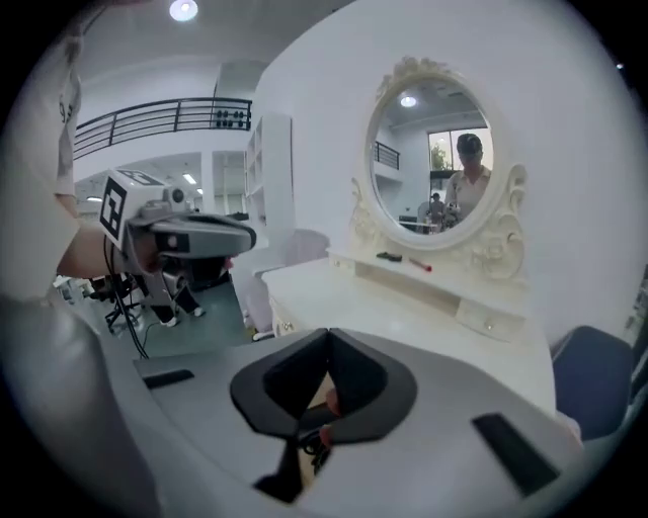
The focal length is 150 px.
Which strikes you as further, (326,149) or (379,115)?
(326,149)

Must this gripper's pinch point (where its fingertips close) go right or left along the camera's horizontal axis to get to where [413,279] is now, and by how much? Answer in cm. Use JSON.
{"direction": "right", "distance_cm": 25.7}

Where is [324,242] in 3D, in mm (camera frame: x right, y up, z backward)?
(-9, 79, -951)

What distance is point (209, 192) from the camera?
7.363ft

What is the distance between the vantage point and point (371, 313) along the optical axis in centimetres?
39.5

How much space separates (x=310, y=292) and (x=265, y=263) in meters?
0.83

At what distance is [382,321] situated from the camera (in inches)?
14.18

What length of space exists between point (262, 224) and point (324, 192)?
102.0cm

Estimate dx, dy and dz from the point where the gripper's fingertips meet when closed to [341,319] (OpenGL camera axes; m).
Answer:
(0.048, -0.115, -0.274)

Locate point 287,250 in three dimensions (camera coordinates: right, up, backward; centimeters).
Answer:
(-33.7, 3.8, -129.8)

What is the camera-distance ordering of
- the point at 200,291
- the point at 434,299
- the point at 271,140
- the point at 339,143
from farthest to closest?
the point at 200,291
the point at 271,140
the point at 339,143
the point at 434,299

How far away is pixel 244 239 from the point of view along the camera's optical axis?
0.14m

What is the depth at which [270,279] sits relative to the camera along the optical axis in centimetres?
62.7

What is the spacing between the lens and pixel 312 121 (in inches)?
31.95

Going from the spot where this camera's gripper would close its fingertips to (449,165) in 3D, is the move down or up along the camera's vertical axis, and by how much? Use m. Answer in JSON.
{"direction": "up", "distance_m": 0.329}

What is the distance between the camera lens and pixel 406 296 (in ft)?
1.49

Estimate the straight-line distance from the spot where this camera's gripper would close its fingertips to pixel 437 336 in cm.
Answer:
34.7

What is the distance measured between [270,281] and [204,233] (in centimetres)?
51.8

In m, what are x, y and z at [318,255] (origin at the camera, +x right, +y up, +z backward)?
(-0.049, -0.004, -0.993)

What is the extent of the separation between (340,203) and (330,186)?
0.424 feet

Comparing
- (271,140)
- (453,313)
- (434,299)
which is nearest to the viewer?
(453,313)

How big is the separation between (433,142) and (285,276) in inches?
29.81

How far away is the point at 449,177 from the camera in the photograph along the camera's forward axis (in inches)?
14.37

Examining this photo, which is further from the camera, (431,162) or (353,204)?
(353,204)

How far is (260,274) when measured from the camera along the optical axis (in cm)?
117.3

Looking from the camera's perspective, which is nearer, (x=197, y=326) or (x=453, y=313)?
(x=453, y=313)

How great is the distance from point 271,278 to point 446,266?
651mm
